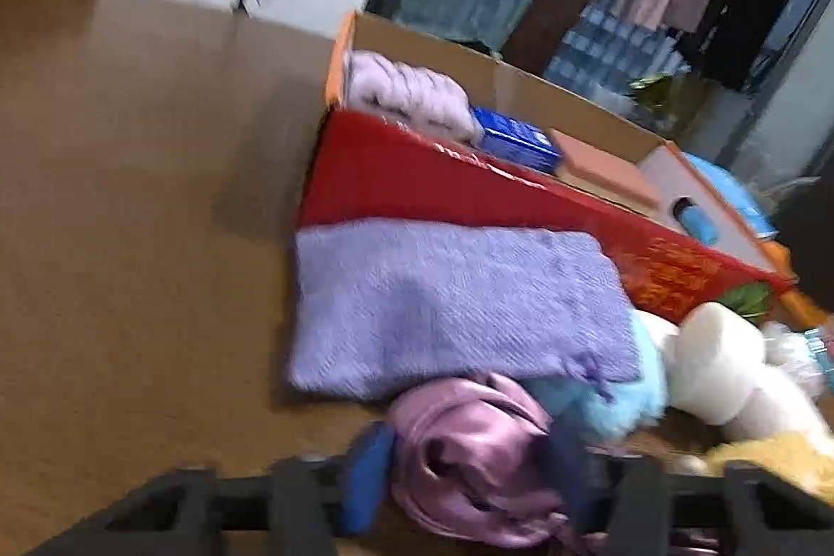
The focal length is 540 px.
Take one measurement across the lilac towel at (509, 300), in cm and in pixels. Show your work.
Real size ≈ 13.3 cm
Opposite edges: (297, 313), (625, 294)
Apparent size = sqrt((625 - 297)^2 + (313 - 294)^2) = 329 px
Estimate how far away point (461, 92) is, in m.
0.403
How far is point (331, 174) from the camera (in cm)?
22.1
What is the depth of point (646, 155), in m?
0.502
